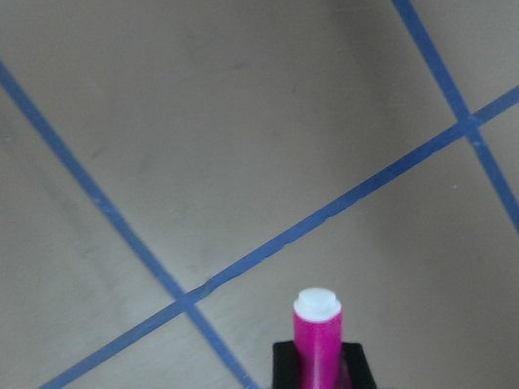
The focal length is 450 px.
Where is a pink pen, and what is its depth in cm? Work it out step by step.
Pixel: (317, 305)
Edges: (299, 364), (338, 364)
Size in pixels = 338 - 299 = 39 px
True size ≈ 1.2 cm
Depth = focal length * true size / size in pixels = 450 * 1.2 / 39 = 13.8 cm
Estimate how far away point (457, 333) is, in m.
0.349
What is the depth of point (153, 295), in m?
0.330
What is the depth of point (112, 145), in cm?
30.2
